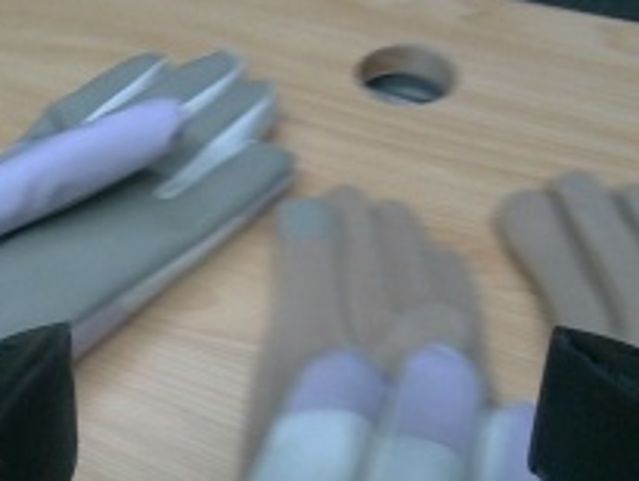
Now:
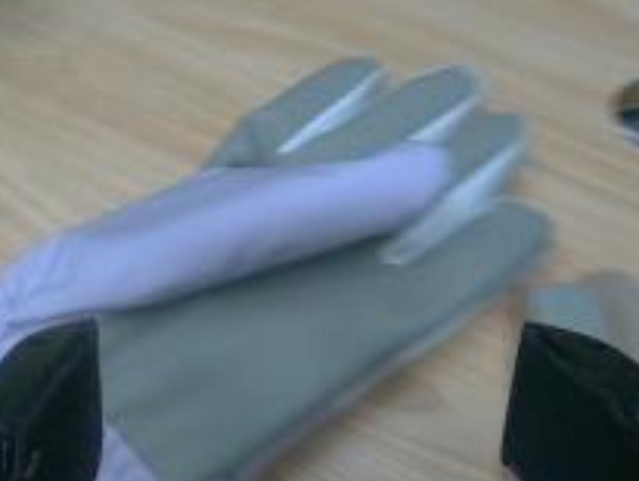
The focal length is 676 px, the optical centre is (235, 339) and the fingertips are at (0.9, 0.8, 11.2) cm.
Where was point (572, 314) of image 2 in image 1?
[311, 222]
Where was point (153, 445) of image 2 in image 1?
out of view
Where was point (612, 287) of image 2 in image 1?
[341, 198]
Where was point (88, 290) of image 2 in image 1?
out of view
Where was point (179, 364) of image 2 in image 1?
out of view
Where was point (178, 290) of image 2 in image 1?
out of view
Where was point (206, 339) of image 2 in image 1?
[16, 267]
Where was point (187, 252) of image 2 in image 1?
out of view
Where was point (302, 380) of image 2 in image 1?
[89, 285]
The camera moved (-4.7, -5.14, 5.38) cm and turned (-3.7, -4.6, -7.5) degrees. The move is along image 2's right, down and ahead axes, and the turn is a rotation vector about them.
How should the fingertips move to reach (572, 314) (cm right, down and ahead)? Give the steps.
Same point in image 1: (311, 222)
Lens distortion: small
Without the rotation = (311, 222) rotated by (3.7, 4.6, 7.5) degrees = (386, 190)
Disparity in x = 386 − 572 = -186 px
Pixels from centre = 386 − 235 = 151 px
Depth = (focal length × move right − pixels from centre × move ahead) / disparity = (676 × (-4.7) − 151 × 5.38) / (-186) = (-3177.2 − 812.38) / (-186) = -3989.58 / (-186) = 21.4 cm
Right of the camera = (x − centre x) × depth / focal length = (572 − 235) × 21.4 / 676 = 10.7 cm
Down from the camera = (y − centre y) × depth / focal length = (314 − 339) × 21.4 / 676 = -0.8 cm
Offset = (right, down, depth) − fingertips = (10.7, -0.8, 21.4) − (0.9, 0.8, 11.2) = (9.8, -1.6, 10.2) cm
Would the fingertips close on that exact spot? no
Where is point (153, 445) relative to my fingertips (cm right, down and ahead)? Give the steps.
Same point in image 1: out of view, so can't triangulate
Depth by eye ≈ 17.7 cm
Right of the camera = (x − centre x) × depth / focal length = (153 − 235) × 17.7 / 676 = -2.1 cm
Down from the camera = (y − centre y) × depth / focal length = (445 − 339) × 17.7 / 676 = 2.8 cm
Offset = (right, down, depth) − fingertips = (-2.1, 2.8, 17.7) − (0.9, 0.8, 11.2) = (-3.0, 2.0, 6.5) cm
Would the fingertips close on that exact spot? no
